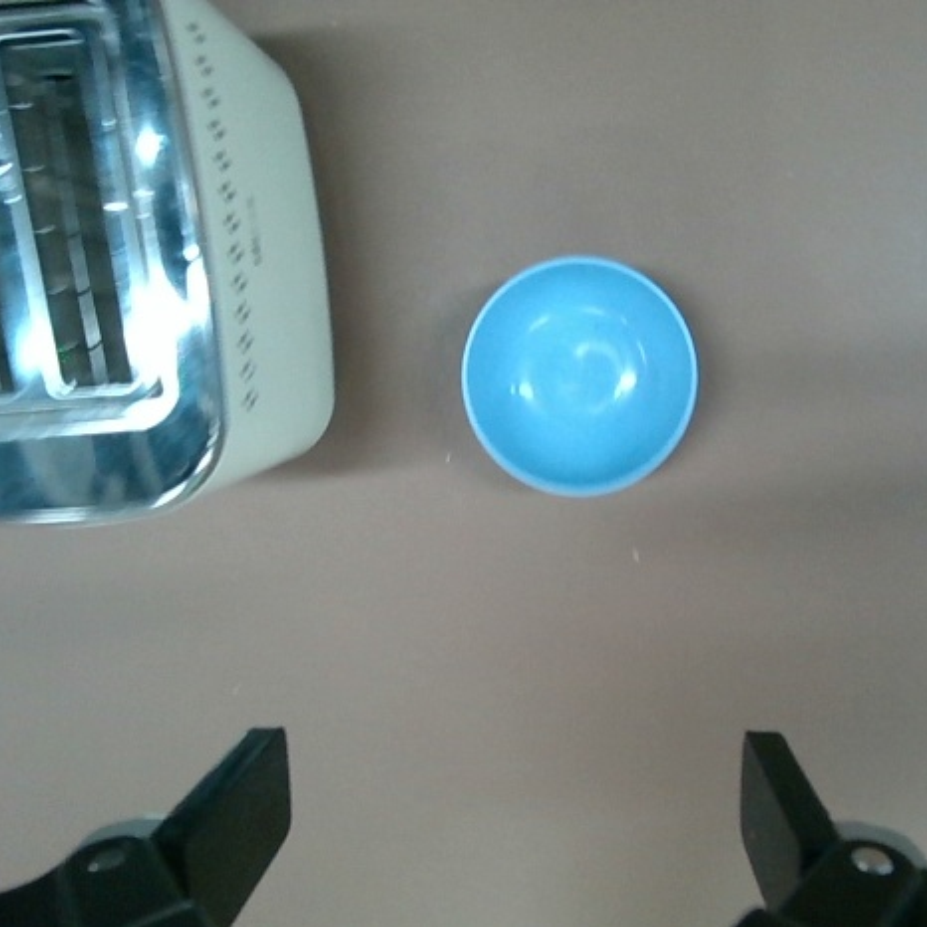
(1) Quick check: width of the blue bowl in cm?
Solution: Approximately 13.6 centimeters
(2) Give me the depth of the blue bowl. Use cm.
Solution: Approximately 47.4 centimeters
